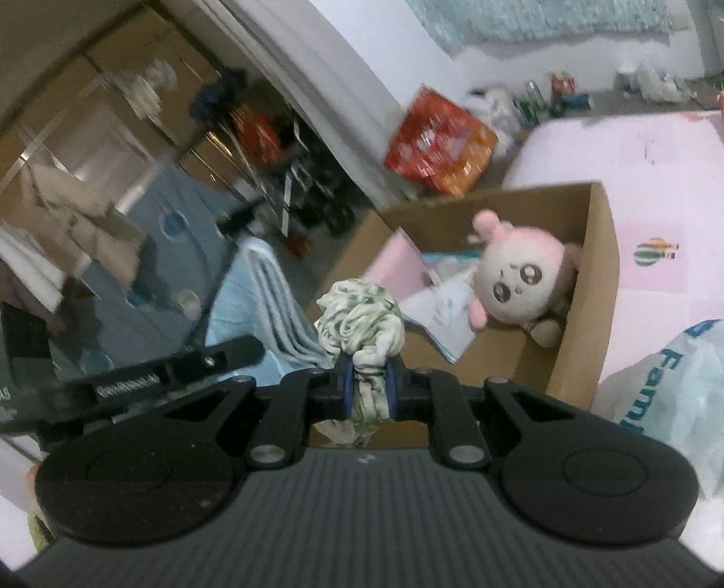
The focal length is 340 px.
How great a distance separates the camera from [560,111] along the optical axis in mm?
1277

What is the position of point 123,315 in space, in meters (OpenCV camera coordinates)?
(-1.885, 0.200, 2.073)

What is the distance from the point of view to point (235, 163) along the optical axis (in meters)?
2.51

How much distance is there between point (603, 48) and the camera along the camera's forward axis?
34.05 inches

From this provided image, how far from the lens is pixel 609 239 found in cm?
26.6

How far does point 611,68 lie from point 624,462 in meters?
1.61

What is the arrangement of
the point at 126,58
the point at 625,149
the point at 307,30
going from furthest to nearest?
the point at 126,58
the point at 307,30
the point at 625,149

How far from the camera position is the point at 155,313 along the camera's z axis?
2.24 m

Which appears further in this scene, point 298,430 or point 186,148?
point 186,148

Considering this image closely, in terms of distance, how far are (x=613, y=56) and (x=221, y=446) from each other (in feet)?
5.39

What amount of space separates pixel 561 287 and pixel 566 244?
55mm

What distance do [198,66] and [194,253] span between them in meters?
1.61

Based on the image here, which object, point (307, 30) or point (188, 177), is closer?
point (307, 30)

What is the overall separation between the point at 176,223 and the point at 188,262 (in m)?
0.32

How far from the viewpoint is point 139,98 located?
6.232 ft

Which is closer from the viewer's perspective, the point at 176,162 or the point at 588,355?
the point at 588,355

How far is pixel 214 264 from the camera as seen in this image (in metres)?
2.49

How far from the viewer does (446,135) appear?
4.817 feet

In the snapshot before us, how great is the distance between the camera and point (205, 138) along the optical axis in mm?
2332

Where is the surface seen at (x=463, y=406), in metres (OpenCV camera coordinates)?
(0.023, 0.029, 0.077)

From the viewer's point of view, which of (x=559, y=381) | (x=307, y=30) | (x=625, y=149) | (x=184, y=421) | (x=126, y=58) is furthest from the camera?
(x=126, y=58)

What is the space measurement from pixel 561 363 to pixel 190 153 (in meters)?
2.88

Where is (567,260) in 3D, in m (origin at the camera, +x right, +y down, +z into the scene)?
(0.194, -0.029, 0.294)
